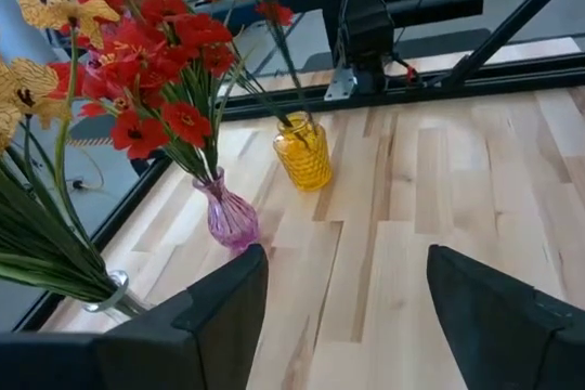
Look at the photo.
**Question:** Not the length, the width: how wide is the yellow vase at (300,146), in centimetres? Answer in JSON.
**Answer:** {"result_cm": 7.0}

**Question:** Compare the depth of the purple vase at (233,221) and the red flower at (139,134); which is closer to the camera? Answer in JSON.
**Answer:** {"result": "red flower"}

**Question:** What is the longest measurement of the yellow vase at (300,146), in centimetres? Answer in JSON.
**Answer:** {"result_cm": 10.8}

